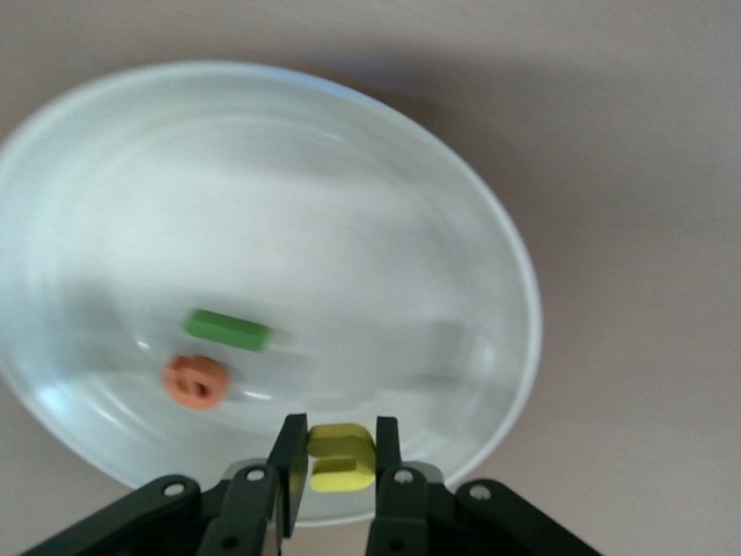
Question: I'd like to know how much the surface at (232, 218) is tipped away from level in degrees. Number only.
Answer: 1

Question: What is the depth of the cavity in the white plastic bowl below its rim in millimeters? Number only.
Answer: 24

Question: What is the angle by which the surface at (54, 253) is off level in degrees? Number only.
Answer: 39

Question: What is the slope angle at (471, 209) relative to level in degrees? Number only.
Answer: 51

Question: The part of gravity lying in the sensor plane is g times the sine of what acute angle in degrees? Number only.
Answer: 29

